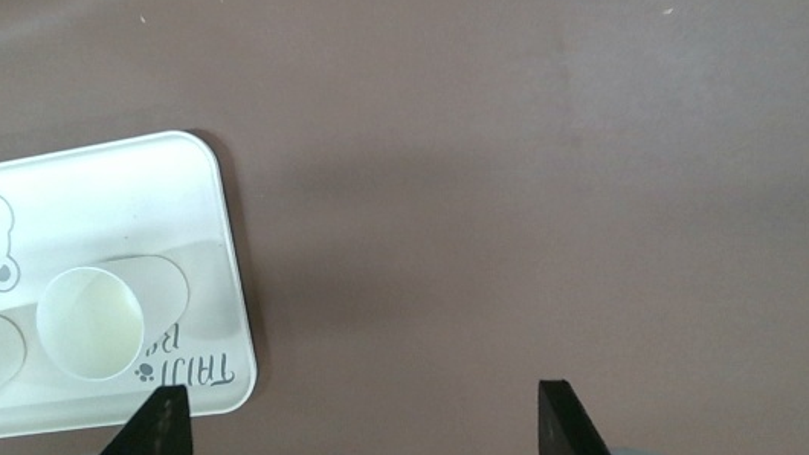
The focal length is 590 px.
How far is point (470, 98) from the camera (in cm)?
42.1
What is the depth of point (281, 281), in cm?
44.9
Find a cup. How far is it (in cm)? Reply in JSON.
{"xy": [89, 321], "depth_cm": 41.6}
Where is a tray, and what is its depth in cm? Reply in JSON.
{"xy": [203, 193], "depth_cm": 44.7}
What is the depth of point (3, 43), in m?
0.460
